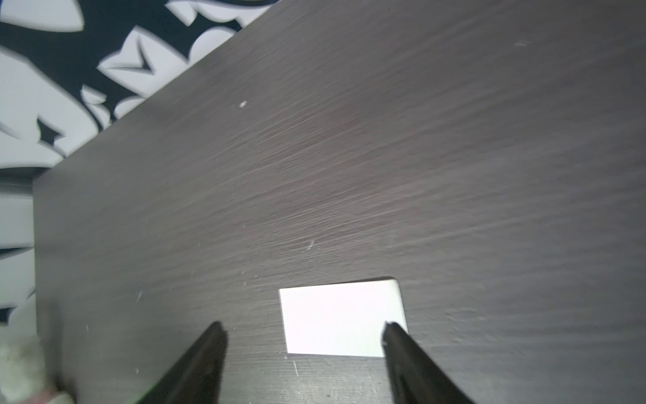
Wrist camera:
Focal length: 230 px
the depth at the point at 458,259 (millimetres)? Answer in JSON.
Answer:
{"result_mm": 209}
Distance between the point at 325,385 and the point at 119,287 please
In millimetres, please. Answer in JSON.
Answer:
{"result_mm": 417}
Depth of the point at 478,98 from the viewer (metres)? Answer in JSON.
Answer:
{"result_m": 0.210}
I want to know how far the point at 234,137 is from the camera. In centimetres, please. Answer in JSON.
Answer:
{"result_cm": 33.1}
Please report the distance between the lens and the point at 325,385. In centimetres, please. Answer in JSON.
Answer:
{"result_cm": 25.2}
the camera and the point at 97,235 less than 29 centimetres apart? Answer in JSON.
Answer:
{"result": false}
